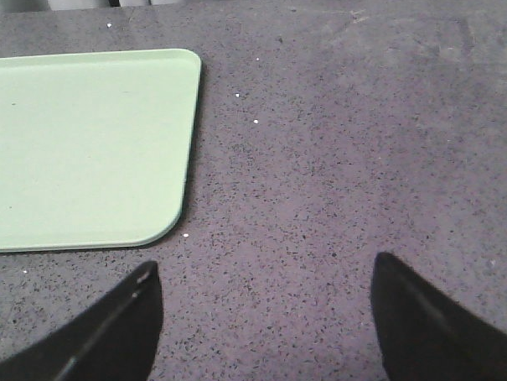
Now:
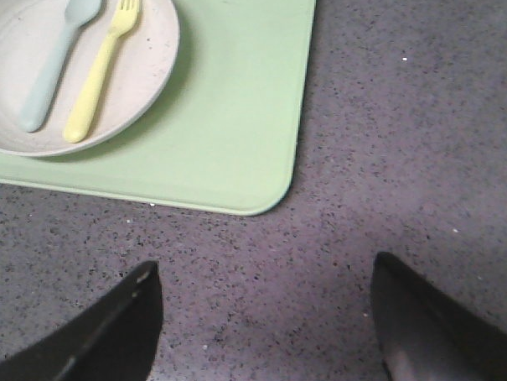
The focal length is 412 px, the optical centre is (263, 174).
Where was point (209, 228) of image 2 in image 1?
[105, 264]
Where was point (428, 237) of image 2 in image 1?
[304, 236]
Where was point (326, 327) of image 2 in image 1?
[219, 329]
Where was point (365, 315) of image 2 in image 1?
[255, 310]
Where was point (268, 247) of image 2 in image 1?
[163, 271]
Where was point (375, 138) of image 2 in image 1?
[255, 171]
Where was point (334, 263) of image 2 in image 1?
[225, 272]
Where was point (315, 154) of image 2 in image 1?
[205, 190]
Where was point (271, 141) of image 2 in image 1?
[165, 184]
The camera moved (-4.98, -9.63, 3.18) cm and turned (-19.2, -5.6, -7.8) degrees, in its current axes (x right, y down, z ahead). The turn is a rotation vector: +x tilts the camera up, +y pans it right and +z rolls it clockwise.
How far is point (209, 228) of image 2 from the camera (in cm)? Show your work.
Same point in image 1: (105, 264)
Lens distortion: small
Without the rotation = (105, 264) rotated by (19.2, 5.6, 7.8) degrees = (150, 105)
Disparity in y = 105 - 228 = -123 px
Pixels from centre = 105 - 174 = -69 px
Depth = (focal length × move down - pixels from centre × move ahead) / disparity = (412 × (-9.63) - (-69) × 3.18) / (-123) = (-3967.56 - (-219.42)) / (-123) = -3748.14 / (-123) = 30.5 cm
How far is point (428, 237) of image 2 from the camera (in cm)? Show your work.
Same point in image 1: (304, 236)
Lens distortion: small
Without the rotation = (304, 236) rotated by (19.2, 5.6, 7.8) degrees = (346, 105)
Disparity in y = 105 - 237 = -132 px
Pixels from centre = 105 - 174 = -69 px
Depth = (focal length × move down - pixels from centre × move ahead) / disparity = (412 × (-9.63) - (-69) × 3.18) / (-132) = (-3967.56 - (-219.42)) / (-132) = -3748.14 / (-132) = 28.4 cm
